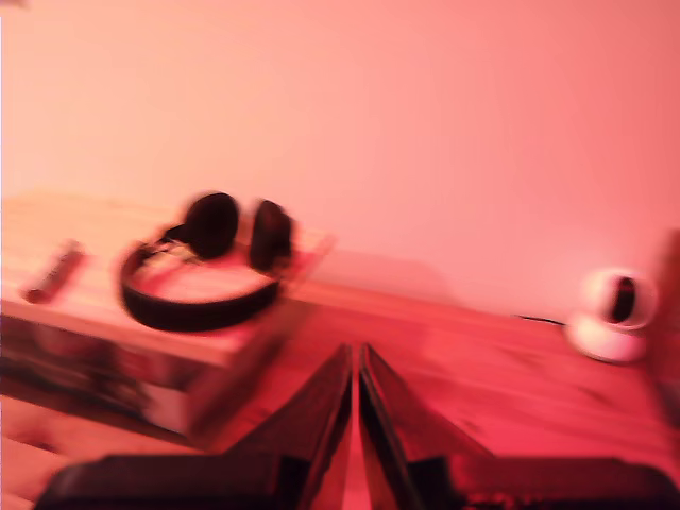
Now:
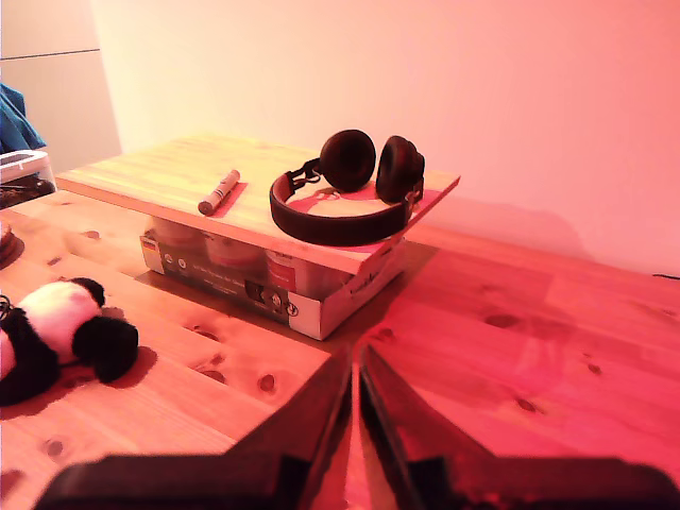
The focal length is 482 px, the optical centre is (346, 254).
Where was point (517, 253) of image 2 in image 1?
[393, 304]
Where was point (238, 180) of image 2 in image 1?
[78, 251]
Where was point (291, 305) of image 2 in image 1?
[147, 397]
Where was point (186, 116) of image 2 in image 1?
[16, 164]
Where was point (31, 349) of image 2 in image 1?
out of view
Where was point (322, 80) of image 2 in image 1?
[179, 129]
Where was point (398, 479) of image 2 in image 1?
on the gripper
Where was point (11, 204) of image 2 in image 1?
out of view
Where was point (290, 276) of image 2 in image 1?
[145, 365]
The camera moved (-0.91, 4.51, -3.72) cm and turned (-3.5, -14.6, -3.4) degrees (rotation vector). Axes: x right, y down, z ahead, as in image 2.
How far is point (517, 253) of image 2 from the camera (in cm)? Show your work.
In image 1: (393, 304)
Lens distortion: small
Without the rotation = (393, 304) rotated by (3.5, 14.6, 3.4) degrees = (520, 283)
Disparity in y = 283 - 253 = 30 px
Pixels from centre = 283 - 254 = 29 px
Depth = (focal length · move down - pixels from centre · move ahead) / disparity = (482 · 4.51 - 29 · (-3.72)) / 30 = (2173.82 - (-107.88)) / 30 = 2281.7 / 30 = 76.1 cm
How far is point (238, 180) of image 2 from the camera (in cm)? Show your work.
In image 1: (78, 251)
Lens distortion: small
Without the rotation = (78, 251) rotated by (3.5, 14.6, 3.4) degrees = (222, 212)
Disparity in y = 212 - 180 = 32 px
Pixels from centre = 212 - 254 = -42 px
Depth = (focal length · move down - pixels from centre · move ahead) / disparity = (482 · 4.51 - (-42) · (-3.72)) / 32 = (2173.82 - 156.24) / 32 = 2017.58 / 32 = 63.0 cm
